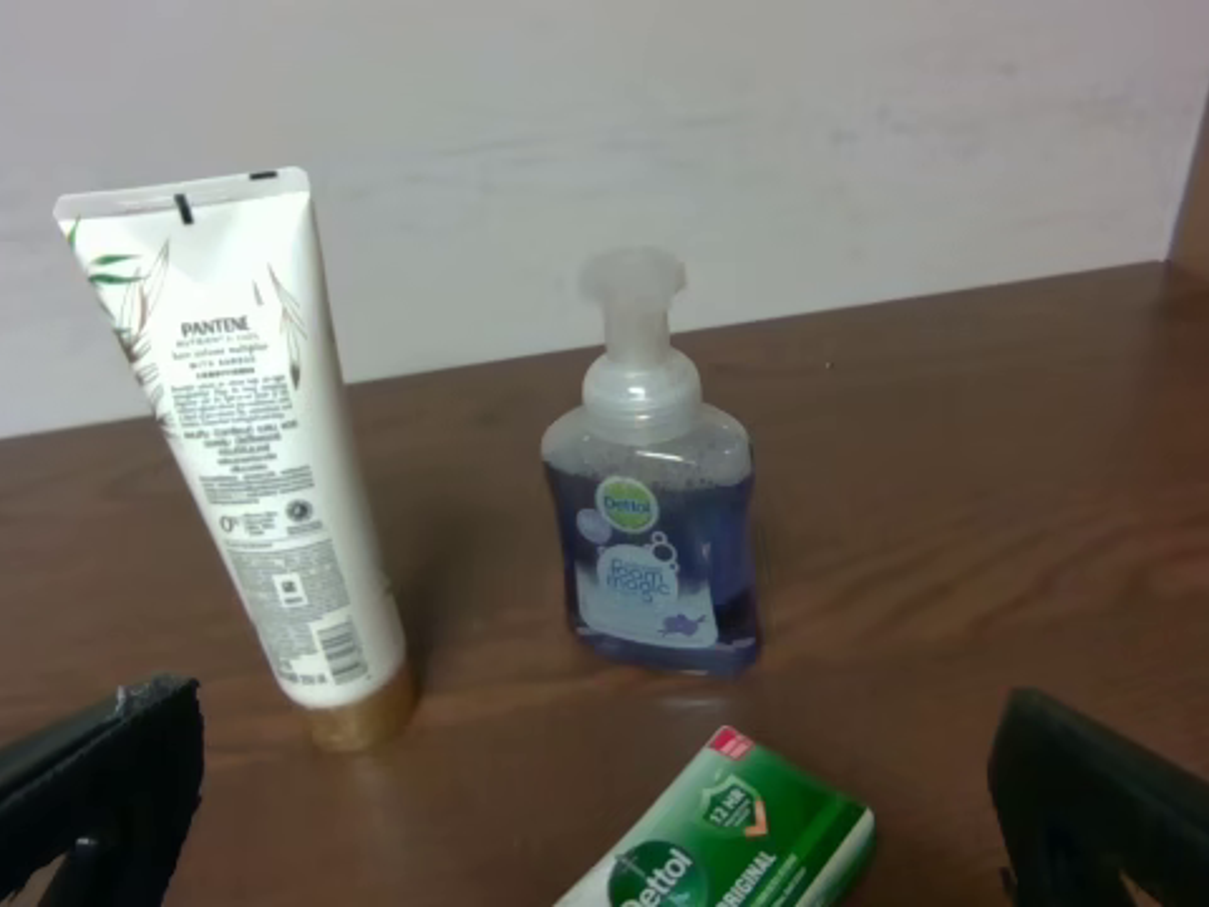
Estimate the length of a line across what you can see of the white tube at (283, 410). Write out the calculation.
Real size ≈ 18.7 cm
Endpoints: (176, 186), (407, 670)
Size in pixels = √((407 − 176)² + (670 − 186)²) = 536 px
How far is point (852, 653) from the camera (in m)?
0.330
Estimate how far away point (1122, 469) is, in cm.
41.8
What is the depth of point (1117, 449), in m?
0.435
